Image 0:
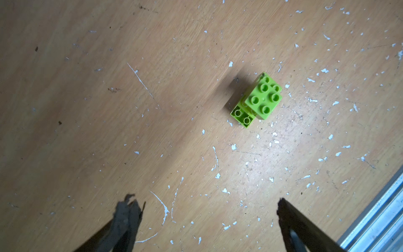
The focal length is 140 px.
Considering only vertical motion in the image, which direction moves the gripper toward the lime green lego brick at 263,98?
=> Up.
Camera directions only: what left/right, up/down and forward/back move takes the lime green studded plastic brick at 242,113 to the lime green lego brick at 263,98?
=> 0.012 m to the right, then 0.012 m up, then 0.045 m back.
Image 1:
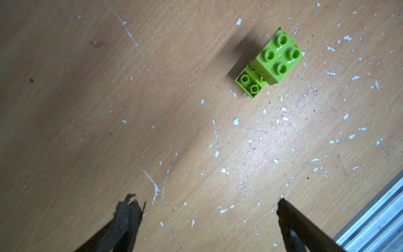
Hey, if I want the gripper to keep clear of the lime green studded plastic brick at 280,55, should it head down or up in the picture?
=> Down.
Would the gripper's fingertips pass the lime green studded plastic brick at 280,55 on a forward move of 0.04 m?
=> Nope.
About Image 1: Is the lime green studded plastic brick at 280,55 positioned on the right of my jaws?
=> Yep.
